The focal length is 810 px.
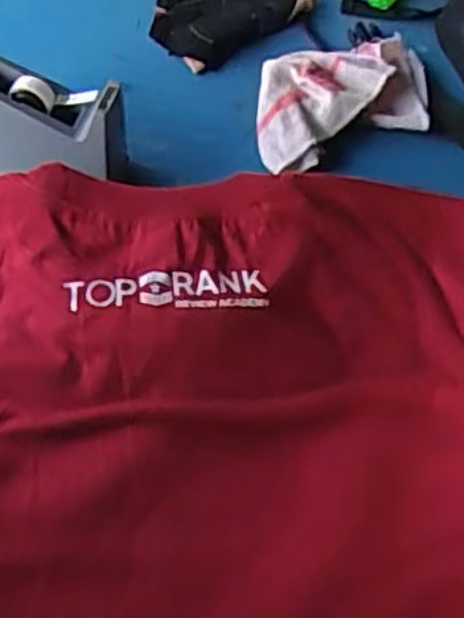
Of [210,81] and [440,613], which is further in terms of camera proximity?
[210,81]

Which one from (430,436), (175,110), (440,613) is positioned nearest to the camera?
(440,613)

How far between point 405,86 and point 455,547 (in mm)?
425

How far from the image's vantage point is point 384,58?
2.464 feet

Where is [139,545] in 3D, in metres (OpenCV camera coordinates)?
(-0.051, 0.130, 0.454)

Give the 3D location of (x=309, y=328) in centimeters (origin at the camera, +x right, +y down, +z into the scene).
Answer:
(5.0, 1.2, 52.7)

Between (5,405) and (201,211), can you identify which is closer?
(5,405)

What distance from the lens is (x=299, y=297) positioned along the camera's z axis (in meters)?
0.532

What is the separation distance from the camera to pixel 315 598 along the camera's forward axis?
45.1cm

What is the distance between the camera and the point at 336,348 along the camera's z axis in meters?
0.526

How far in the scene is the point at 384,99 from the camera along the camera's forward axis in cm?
71.8

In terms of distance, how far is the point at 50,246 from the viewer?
0.525m

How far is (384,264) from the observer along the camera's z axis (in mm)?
560

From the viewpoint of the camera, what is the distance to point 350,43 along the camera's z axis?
778 mm

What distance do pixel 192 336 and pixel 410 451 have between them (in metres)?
0.150

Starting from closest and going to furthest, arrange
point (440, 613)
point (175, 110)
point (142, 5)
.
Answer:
point (440, 613) → point (175, 110) → point (142, 5)

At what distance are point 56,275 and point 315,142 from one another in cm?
27.1

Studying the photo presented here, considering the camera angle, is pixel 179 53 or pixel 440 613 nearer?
pixel 440 613

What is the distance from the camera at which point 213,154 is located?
693 millimetres

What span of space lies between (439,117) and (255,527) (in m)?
0.455

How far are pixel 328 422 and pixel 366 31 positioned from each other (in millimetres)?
462

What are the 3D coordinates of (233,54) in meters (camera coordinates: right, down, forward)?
(0.001, -0.239, 0.745)

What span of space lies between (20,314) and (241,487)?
176mm
